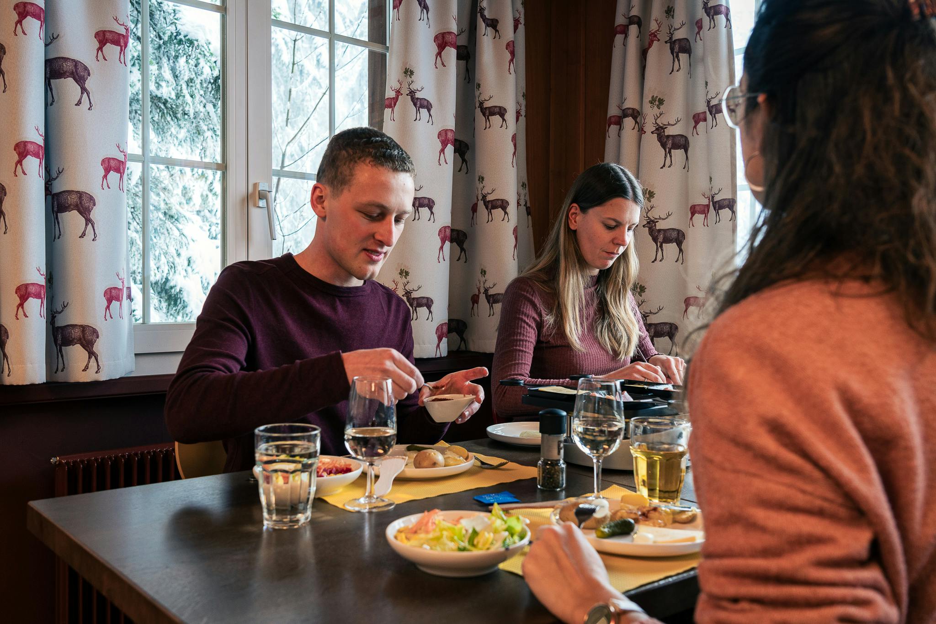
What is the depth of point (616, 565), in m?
0.954
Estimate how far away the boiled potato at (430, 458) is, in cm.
138.2
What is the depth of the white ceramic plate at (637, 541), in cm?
98.0
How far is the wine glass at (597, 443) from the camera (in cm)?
122.9
